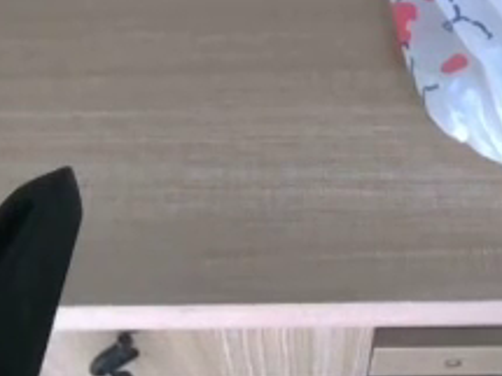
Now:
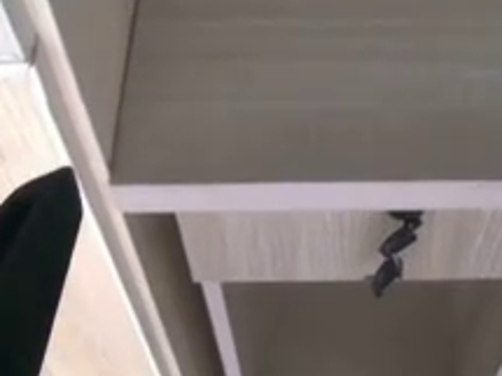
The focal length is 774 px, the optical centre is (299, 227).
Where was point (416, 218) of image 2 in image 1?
[128, 337]
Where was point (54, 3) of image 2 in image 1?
out of view
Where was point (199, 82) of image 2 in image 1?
out of view
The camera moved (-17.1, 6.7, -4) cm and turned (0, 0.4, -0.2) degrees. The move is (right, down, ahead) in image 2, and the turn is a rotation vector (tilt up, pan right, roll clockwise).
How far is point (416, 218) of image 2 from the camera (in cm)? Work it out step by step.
Same point in image 1: (128, 337)
Lens distortion: small
With the camera's turn undone = (128, 337) rotated by (0, -0.4, 0.2) degrees = (122, 337)
Disparity in x = 122 - 416 = -294 px
Pixels from centre = 122 - 299 = -177 px
Depth = (focal length · move right - pixels from centre · move ahead) / disparity = (774 · (-17.1) - (-177) · (-4)) / (-294) = (-13235.4 - 708) / (-294) = -13943.4 / (-294) = 47.4 cm
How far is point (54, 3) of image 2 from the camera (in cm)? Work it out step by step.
Same point in image 1: out of view, so can't triangulate
Depth by eye ≈ 34.0 cm
